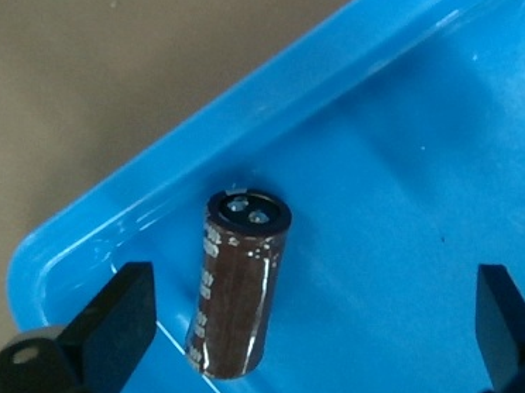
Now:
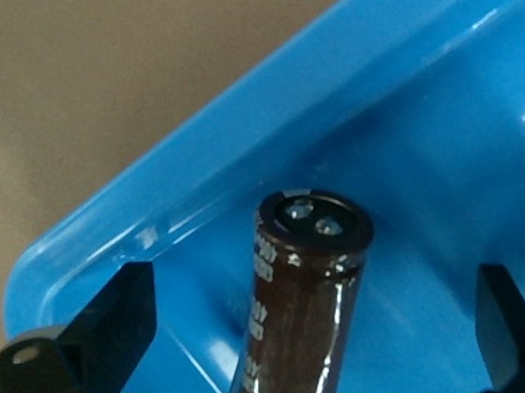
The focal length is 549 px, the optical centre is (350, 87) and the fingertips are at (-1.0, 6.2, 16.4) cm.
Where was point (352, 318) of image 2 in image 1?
[277, 281]
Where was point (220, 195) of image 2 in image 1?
[180, 191]
